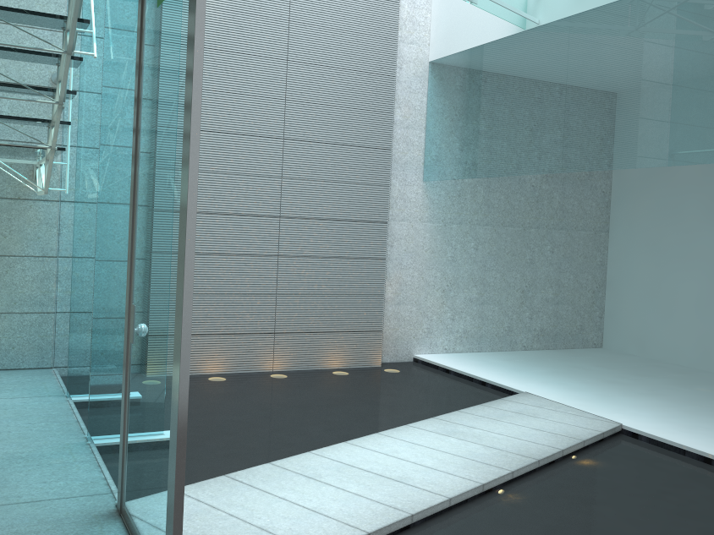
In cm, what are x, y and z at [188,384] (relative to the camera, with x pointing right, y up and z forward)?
(-48, -33, 211)

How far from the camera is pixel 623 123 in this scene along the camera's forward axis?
4692 millimetres

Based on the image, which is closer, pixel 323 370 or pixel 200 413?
pixel 200 413

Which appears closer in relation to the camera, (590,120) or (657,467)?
(657,467)

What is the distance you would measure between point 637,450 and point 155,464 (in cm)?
300

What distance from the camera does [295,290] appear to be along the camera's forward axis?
6051mm

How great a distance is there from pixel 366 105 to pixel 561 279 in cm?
280

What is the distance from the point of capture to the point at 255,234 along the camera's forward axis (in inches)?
231

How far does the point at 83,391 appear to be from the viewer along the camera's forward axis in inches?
154

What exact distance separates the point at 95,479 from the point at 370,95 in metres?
4.04

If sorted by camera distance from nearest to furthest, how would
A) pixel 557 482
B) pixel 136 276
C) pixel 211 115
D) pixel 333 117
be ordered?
pixel 136 276, pixel 557 482, pixel 211 115, pixel 333 117

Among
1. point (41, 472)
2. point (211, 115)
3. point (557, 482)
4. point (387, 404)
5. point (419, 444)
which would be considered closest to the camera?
point (41, 472)

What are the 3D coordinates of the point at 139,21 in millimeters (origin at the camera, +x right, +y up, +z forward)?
(-818, 924, 2770)

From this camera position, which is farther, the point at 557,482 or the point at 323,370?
the point at 323,370

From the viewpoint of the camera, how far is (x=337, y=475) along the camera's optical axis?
11.3ft

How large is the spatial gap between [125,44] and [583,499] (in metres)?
2.84

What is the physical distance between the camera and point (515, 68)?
563 centimetres

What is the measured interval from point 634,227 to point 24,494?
6.26 metres

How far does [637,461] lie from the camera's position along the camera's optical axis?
162 inches

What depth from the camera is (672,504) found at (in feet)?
11.4

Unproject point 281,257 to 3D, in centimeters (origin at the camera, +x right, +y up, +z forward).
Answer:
(-61, 8, 598)

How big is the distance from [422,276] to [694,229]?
2526 millimetres

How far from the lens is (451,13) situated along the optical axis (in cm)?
639
